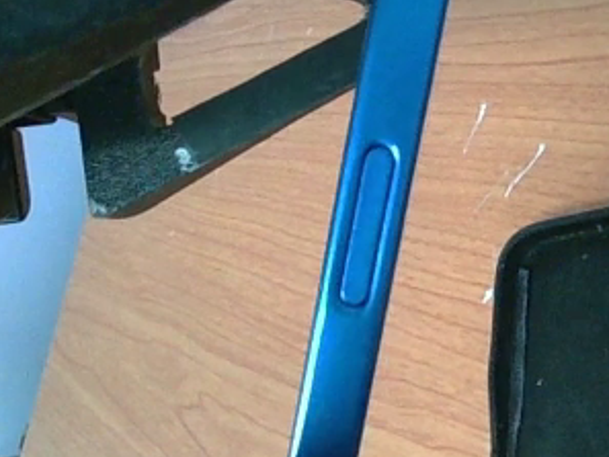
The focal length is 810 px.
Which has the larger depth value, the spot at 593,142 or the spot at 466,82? The spot at 466,82
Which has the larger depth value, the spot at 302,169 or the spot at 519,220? The spot at 302,169
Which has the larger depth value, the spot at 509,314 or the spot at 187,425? The spot at 187,425
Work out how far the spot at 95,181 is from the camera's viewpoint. Around 162 millimeters
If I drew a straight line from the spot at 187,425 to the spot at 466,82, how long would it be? Around 210 millimeters
